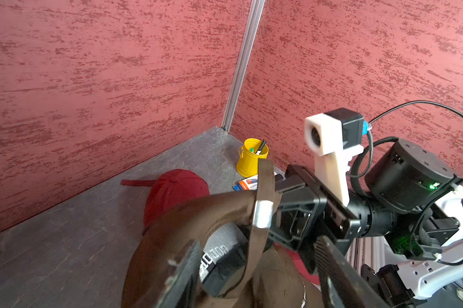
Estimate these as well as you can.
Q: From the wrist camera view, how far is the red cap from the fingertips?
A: Roughly 16.3 inches
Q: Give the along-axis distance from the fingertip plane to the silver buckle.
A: Roughly 2.2 inches
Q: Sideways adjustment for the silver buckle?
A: 0.2 inches to the right
